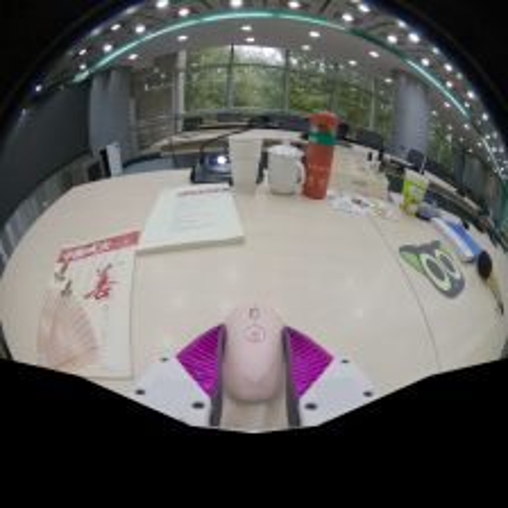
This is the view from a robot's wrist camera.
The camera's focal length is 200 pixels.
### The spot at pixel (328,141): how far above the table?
The spot at pixel (328,141) is 149 mm above the table.

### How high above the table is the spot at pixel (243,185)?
Relative to the table, the height of the spot at pixel (243,185) is 20 mm.

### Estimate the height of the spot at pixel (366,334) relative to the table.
Relative to the table, the height of the spot at pixel (366,334) is 0 mm.

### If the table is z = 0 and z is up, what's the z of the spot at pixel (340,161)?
Relative to the table, the height of the spot at pixel (340,161) is 74 mm.

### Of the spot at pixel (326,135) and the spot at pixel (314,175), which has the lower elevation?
Of the spot at pixel (326,135) and the spot at pixel (314,175), the spot at pixel (314,175) is lower.

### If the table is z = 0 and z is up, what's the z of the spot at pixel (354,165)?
The spot at pixel (354,165) is 72 mm above the table.

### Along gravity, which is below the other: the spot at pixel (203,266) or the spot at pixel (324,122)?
The one that's lower is the spot at pixel (203,266).

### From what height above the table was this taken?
The lens's height over the table is 197 mm.

